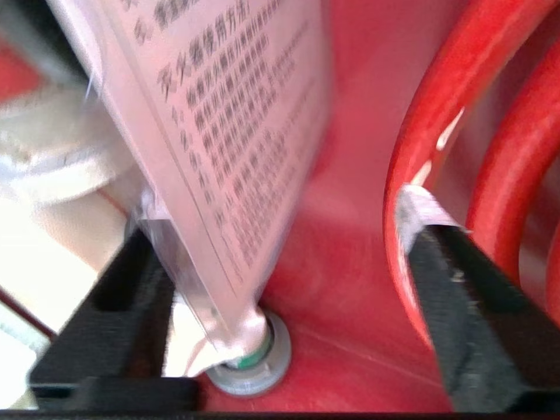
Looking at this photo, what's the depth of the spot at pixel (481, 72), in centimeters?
Approx. 13.2 cm.
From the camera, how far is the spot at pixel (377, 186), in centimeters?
Approx. 25.3 cm.
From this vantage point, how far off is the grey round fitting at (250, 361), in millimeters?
Approx. 425 mm.
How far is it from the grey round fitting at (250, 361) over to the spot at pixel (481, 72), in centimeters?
Approx. 37.8 cm.
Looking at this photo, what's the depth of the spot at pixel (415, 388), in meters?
Approx. 0.441 m.
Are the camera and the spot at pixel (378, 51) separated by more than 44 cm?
No.
